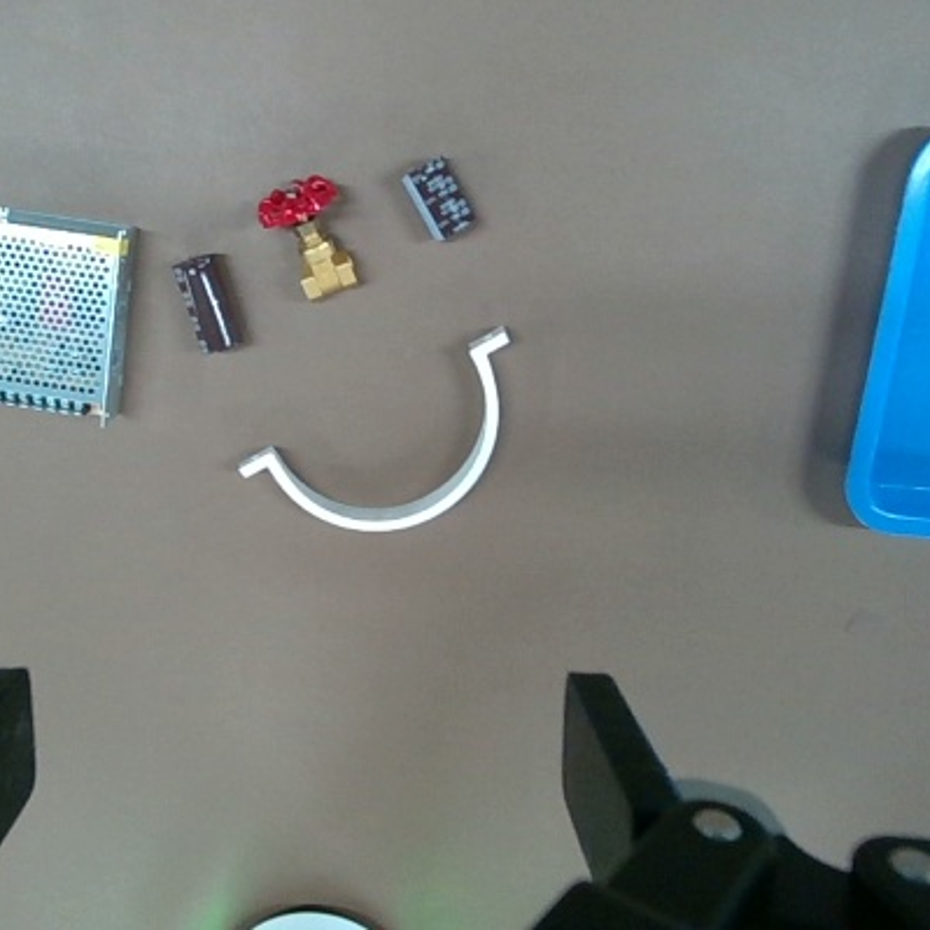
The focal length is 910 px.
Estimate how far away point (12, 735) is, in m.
0.144
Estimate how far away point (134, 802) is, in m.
0.692
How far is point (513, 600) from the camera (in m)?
0.643
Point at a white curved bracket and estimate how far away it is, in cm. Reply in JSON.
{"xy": [376, 520], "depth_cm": 61.5}
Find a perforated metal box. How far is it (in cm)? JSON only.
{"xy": [45, 311], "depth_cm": 57.5}
